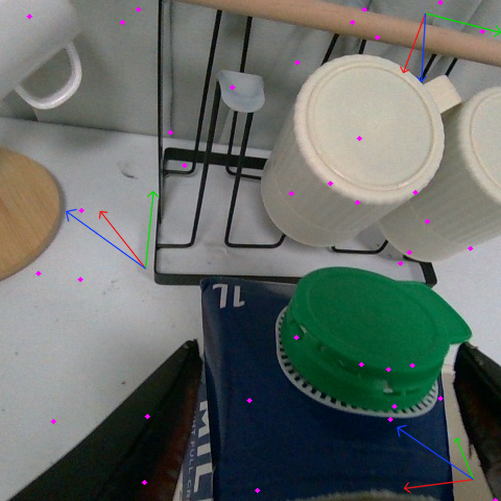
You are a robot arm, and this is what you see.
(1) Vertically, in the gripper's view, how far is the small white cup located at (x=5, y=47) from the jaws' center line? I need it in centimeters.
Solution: 5.7 cm up
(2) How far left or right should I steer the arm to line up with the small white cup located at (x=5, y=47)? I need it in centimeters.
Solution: 14.2 cm left
